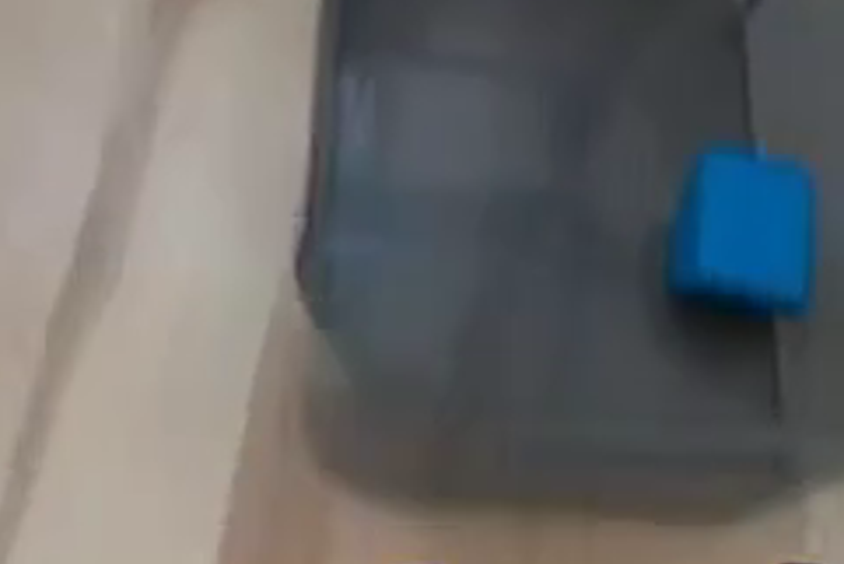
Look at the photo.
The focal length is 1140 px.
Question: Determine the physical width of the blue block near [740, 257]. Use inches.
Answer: 1.3in.

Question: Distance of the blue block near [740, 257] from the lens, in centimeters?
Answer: 27.8cm.

